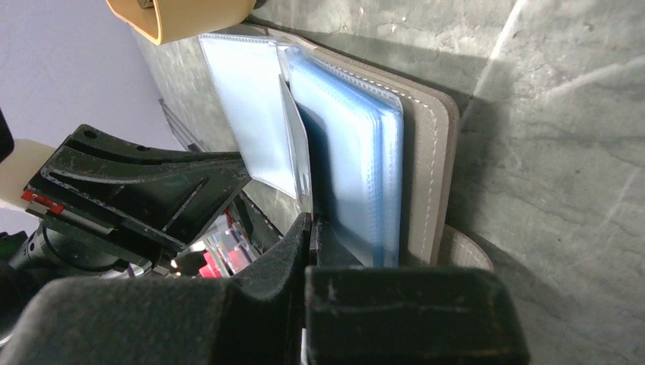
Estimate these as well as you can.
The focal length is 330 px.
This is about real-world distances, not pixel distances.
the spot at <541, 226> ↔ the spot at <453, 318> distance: 5.9 centimeters
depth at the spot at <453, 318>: 3.0 centimeters
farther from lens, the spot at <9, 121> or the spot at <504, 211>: the spot at <9, 121>
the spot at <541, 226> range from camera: 7.6 centimeters
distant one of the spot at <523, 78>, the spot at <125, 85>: the spot at <125, 85>
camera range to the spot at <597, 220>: 6.5 centimeters
